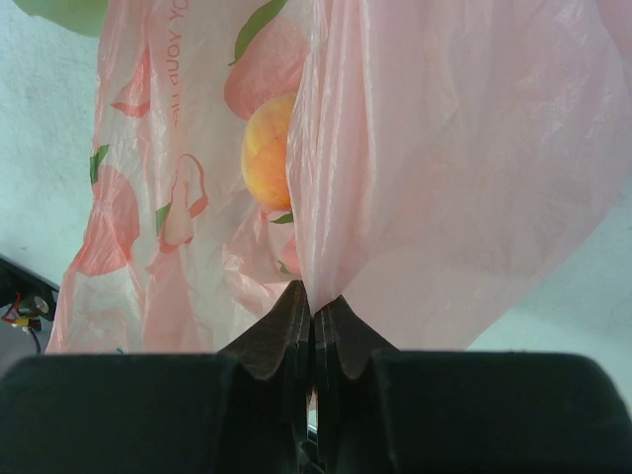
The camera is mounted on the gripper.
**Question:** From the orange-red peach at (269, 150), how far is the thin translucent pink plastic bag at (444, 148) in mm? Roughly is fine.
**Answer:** 104 millimeters

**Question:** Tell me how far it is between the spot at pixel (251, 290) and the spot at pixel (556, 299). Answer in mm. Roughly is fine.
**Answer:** 204 millimeters

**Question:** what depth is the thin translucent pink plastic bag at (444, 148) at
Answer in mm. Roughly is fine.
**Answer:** 232 millimeters

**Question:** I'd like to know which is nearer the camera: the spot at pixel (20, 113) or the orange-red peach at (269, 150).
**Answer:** the orange-red peach at (269, 150)

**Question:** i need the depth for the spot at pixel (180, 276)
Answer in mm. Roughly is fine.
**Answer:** 286 millimeters

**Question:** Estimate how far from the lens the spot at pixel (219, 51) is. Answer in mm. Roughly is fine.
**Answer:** 263 millimeters

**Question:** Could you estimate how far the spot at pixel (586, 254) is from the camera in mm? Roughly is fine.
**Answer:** 229 millimeters

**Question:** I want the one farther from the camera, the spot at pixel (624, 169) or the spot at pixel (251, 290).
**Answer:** the spot at pixel (251, 290)

